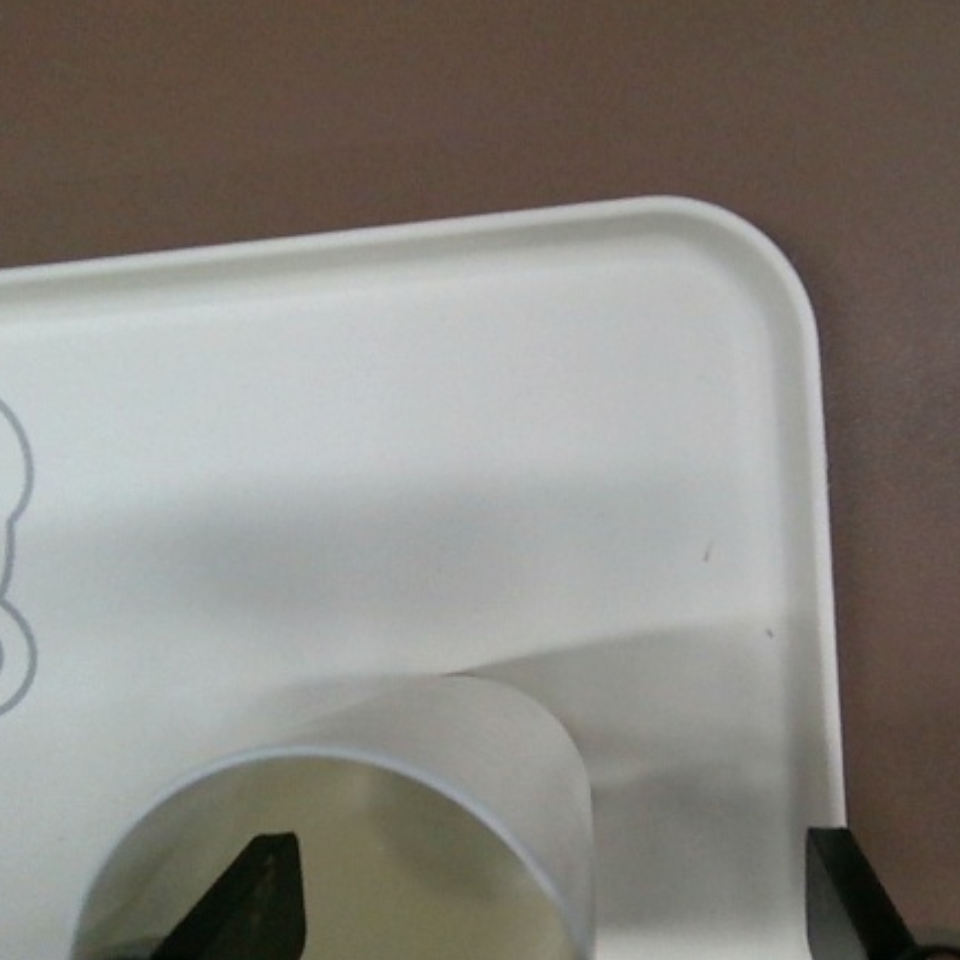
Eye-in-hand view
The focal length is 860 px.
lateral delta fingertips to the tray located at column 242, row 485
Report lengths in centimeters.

left by 7.4 centimeters

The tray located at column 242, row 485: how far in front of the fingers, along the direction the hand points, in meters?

0.044 meters

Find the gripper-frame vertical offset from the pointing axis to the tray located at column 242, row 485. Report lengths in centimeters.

up by 6.6 centimeters

